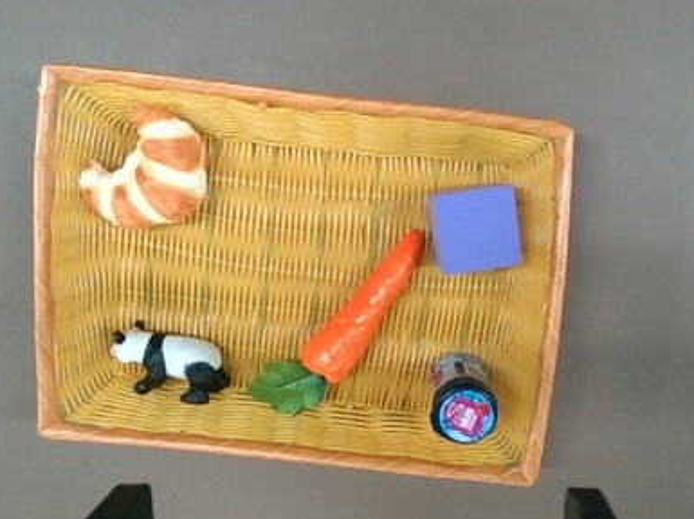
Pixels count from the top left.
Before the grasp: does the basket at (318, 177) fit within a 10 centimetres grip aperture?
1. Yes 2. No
2. No
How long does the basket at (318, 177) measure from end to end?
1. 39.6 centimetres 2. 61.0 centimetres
1. 39.6 centimetres
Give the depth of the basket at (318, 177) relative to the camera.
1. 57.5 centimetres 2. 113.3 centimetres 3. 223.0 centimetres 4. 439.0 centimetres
1. 57.5 centimetres
